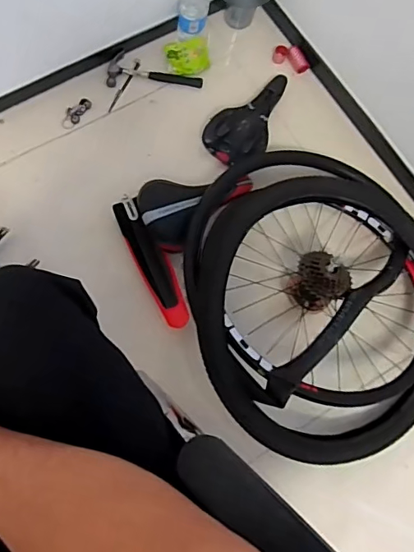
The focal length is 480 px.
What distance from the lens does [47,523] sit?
0.321 m

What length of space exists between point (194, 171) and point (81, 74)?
14.39 inches

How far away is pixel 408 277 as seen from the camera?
103.1 centimetres

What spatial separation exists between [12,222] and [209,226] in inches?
16.58

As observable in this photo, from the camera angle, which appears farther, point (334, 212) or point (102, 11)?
point (334, 212)

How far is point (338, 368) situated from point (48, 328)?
57.2 centimetres

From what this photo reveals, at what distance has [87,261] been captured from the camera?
3.185ft

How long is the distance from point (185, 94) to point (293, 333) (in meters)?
0.622

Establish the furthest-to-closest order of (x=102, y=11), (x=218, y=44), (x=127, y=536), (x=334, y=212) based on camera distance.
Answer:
(x=218, y=44)
(x=334, y=212)
(x=102, y=11)
(x=127, y=536)

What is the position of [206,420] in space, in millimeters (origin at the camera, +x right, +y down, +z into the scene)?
(-5, 273, 957)

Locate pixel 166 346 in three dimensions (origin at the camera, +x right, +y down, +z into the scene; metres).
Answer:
(-0.083, 0.136, 0.965)

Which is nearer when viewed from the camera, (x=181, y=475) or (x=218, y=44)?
(x=181, y=475)

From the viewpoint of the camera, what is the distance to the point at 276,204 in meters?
0.893

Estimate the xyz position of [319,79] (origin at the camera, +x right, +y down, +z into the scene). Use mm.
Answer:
(272, -480, 1156)

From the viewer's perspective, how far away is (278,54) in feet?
3.763

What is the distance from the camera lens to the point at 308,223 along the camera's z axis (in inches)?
40.78

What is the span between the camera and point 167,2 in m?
1.017

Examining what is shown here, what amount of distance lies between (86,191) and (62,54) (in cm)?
30.4

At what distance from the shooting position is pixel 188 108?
3.615 feet

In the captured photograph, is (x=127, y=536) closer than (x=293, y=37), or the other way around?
(x=127, y=536)

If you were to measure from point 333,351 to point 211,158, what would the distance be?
0.478m

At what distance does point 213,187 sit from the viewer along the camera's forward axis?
95.8cm

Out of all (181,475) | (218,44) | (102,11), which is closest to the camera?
(181,475)
